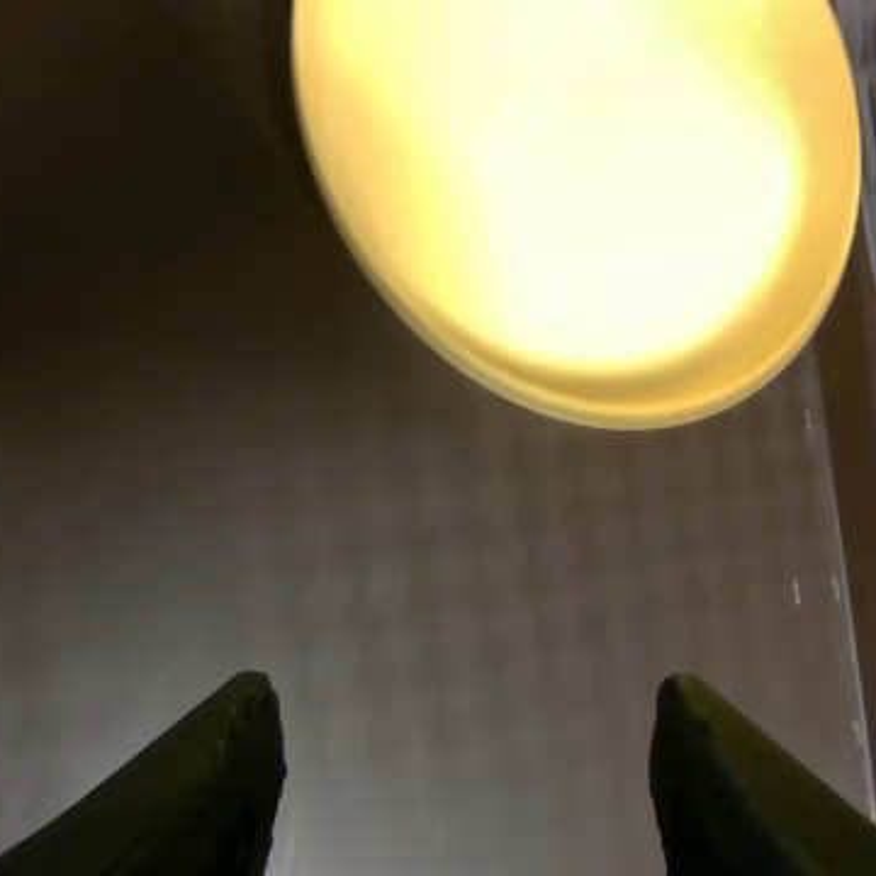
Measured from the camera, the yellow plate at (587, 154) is twenty-four centimetres away.
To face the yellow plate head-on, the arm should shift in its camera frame up.
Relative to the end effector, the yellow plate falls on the right.
